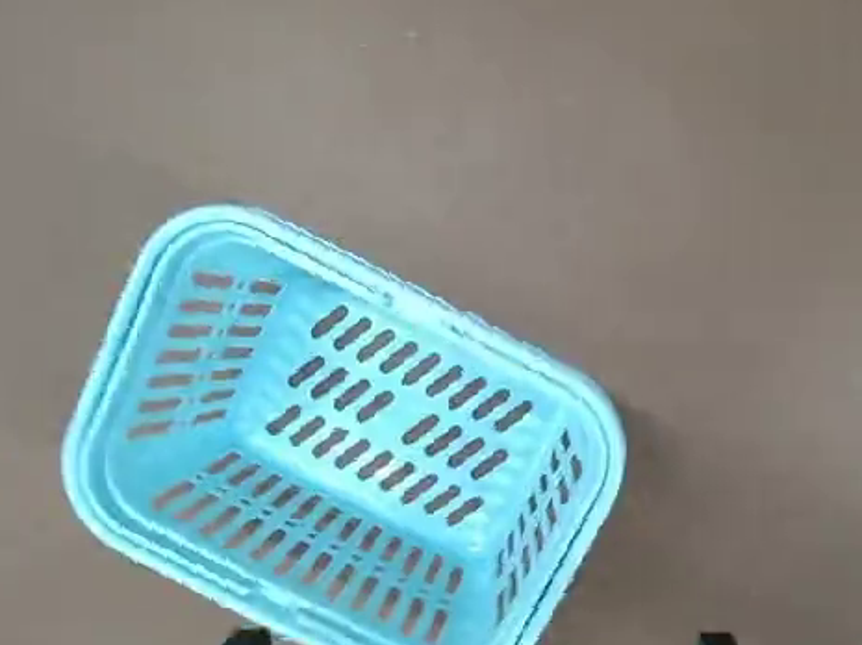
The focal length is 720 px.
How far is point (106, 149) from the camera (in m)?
0.595
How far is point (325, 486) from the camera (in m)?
0.627
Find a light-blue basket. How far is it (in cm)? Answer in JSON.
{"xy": [340, 445], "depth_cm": 62.5}
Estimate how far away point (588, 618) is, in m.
0.641
